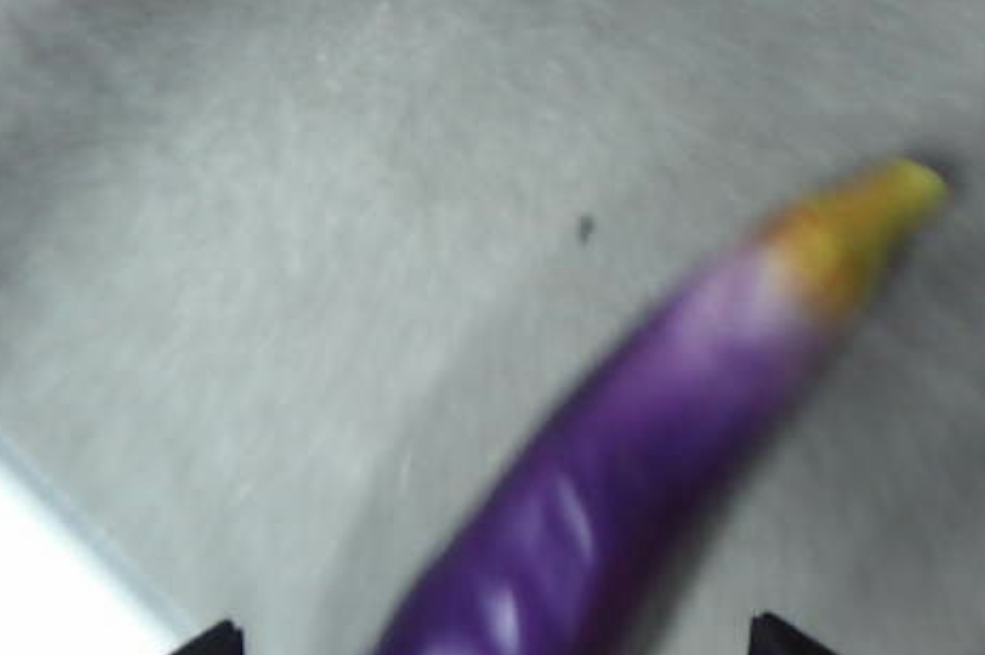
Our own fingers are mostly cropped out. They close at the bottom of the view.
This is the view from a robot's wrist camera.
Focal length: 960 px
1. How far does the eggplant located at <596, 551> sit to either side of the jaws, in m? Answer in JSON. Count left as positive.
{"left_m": -0.020}
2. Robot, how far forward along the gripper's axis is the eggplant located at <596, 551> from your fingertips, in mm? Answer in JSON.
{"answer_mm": 72}
